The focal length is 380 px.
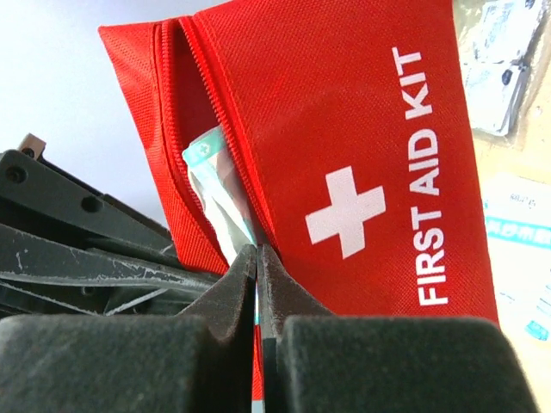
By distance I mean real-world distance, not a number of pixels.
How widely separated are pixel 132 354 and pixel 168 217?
12.1 centimetres

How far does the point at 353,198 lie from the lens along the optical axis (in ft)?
0.447

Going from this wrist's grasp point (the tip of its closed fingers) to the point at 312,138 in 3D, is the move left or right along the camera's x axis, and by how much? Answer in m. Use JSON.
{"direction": "right", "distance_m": 0.020}

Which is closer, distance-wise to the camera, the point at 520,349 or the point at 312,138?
the point at 312,138

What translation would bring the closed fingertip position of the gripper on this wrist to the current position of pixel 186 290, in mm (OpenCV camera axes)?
(-30, 18, 8)

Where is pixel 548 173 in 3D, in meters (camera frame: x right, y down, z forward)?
(0.201, -0.024, 0.281)

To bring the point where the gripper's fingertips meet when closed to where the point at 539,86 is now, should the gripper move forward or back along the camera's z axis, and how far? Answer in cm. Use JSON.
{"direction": "forward", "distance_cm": 13.5}

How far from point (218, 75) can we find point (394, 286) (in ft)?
0.335

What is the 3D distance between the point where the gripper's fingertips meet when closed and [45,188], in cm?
9.8

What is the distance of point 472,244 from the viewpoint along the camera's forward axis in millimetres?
147

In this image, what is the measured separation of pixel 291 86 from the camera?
123 millimetres

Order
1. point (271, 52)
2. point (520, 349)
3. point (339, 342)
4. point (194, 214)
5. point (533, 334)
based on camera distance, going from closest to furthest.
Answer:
point (339, 342), point (271, 52), point (194, 214), point (533, 334), point (520, 349)

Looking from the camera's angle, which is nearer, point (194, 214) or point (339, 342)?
point (339, 342)

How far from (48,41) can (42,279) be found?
47.5 cm

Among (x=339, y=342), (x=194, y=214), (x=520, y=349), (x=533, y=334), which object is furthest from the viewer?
(x=520, y=349)

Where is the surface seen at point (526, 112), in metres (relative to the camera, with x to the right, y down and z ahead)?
(0.192, -0.072, 0.292)

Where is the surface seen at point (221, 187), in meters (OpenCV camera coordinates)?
(-0.019, -0.007, 0.131)

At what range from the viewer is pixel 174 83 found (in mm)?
124

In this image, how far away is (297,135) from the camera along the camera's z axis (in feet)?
0.417

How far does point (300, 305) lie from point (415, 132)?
8.1cm

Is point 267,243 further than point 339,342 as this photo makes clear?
Yes

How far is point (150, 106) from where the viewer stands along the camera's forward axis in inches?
5.10

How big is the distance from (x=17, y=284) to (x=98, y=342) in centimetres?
16.0

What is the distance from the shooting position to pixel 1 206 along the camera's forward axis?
0.155m

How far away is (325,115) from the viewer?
12.7cm

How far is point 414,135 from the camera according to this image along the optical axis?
0.133 m

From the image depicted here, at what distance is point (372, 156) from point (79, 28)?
52.5 cm
